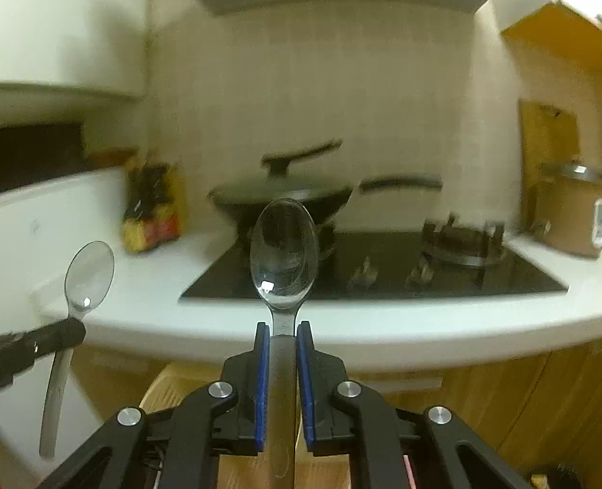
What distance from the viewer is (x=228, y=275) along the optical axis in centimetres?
55.3

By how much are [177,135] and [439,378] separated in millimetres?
976

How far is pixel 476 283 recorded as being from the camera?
0.454m

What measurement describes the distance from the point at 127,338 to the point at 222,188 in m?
0.364

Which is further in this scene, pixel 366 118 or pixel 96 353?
pixel 366 118

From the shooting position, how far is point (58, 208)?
507 millimetres

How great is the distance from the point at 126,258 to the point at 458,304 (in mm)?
812

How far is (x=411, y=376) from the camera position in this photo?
36.5cm

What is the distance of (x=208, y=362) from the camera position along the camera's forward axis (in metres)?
0.383

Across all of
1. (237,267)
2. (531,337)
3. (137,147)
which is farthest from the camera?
(137,147)

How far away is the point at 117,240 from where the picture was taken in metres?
0.729

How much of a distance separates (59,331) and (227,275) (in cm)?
42.4

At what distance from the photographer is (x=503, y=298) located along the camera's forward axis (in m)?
0.395

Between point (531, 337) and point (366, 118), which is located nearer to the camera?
point (531, 337)

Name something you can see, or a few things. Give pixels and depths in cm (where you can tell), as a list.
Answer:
- white kitchen counter [381, 325]: 37.1 cm
- black hob [406, 266]: 54.4 cm
- clear spoon [284, 252]

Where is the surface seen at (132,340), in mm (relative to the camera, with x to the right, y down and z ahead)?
(-267, 150, 393)

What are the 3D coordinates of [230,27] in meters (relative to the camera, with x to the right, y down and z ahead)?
(-0.216, -0.716, 0.752)

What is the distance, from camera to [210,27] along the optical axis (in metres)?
0.752
